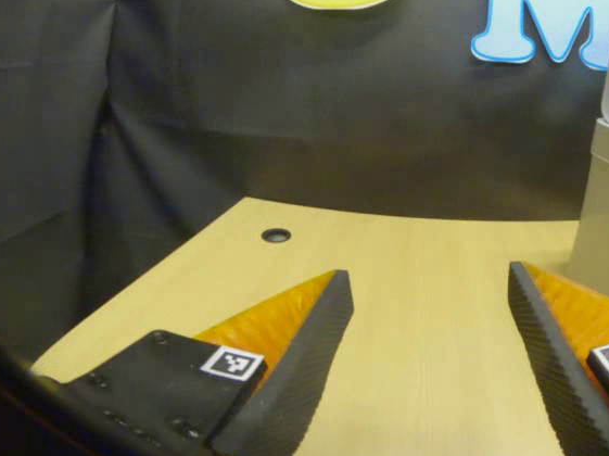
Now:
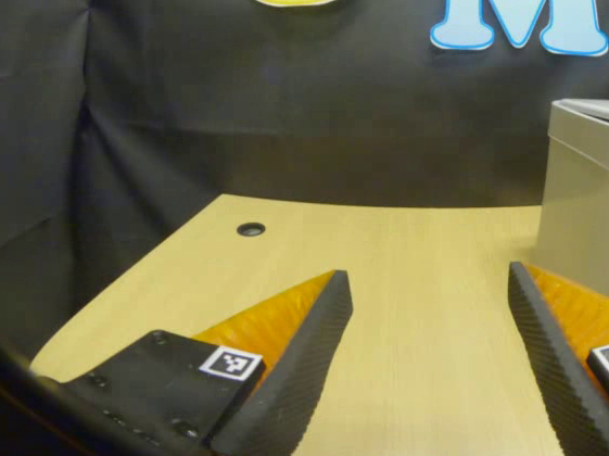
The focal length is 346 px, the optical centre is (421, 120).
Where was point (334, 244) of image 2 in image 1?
[362, 253]
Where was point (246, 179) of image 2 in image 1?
[273, 184]
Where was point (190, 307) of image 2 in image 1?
[212, 316]
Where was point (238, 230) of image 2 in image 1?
[262, 236]
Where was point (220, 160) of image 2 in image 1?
[246, 163]
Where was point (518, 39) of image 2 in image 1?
[558, 54]
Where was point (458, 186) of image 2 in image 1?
[489, 199]
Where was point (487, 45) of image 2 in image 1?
[528, 58]
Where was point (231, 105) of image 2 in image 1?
[261, 108]
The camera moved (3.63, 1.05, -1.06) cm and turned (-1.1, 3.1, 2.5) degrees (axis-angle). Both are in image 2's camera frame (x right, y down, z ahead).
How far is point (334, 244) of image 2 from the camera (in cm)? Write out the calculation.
Same point in image 1: (362, 253)
Lens distortion: too large to triangulate
Depth by eye ≈ 59.2 cm
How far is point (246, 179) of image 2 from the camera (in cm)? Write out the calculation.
Same point in image 1: (273, 184)
Lens distortion: too large to triangulate
Depth by eye ≈ 73.5 cm
